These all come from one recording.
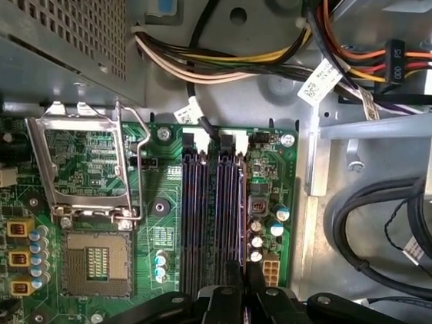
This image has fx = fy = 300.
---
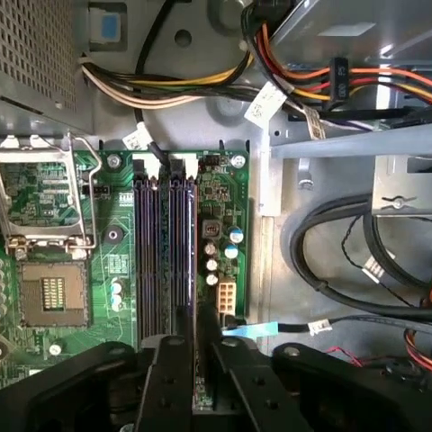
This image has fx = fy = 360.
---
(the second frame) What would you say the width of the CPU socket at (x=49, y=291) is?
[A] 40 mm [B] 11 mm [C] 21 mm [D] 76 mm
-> [A] 40 mm
